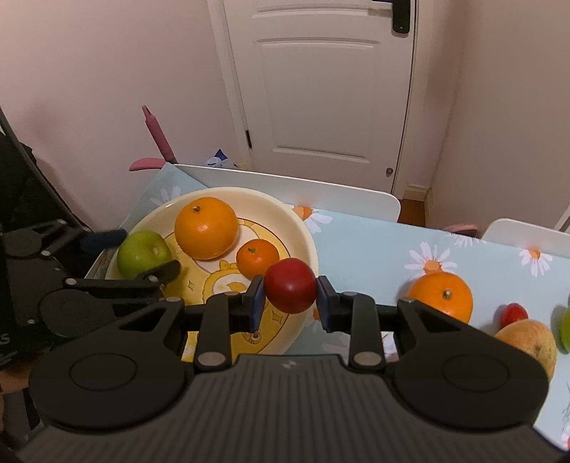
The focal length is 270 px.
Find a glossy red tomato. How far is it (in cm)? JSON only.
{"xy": [289, 283], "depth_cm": 13.0}
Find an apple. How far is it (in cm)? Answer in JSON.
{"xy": [145, 249], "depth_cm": 20.7}
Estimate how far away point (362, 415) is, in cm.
3.9
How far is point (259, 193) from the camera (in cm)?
26.6
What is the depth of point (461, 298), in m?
0.162
